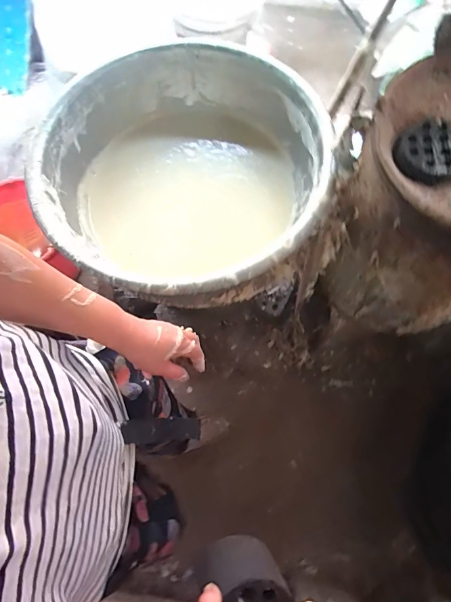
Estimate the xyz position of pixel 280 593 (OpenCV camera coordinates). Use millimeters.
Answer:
(61, 322, 437)

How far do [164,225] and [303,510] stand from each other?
92.1cm

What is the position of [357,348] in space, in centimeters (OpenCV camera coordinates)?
(44.1, 15.7, 132.3)

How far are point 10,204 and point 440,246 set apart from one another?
99.0 centimetres

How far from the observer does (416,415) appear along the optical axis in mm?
1201

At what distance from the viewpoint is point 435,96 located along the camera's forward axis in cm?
64.1

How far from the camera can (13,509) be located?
21.5cm

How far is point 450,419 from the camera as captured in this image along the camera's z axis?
1.150m

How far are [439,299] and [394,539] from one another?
780mm

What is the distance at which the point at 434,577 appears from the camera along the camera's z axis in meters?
1.080

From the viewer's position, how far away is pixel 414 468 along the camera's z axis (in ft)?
3.767

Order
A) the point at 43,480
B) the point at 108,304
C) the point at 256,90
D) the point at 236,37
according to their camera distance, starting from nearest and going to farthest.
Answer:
the point at 43,480
the point at 108,304
the point at 256,90
the point at 236,37

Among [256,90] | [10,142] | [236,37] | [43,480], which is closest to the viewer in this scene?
[43,480]

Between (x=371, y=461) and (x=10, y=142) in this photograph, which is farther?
(x=10, y=142)

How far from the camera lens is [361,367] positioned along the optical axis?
130.8cm

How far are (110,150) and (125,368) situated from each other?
583 mm

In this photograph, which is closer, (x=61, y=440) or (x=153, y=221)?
(x=61, y=440)

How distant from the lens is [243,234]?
3.055 ft

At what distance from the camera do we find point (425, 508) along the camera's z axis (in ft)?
3.623

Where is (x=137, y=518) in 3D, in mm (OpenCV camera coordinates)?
(-146, 358, 654)

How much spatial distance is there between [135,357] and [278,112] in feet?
2.288

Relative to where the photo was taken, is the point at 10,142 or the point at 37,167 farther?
the point at 10,142

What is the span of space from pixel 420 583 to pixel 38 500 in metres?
1.255
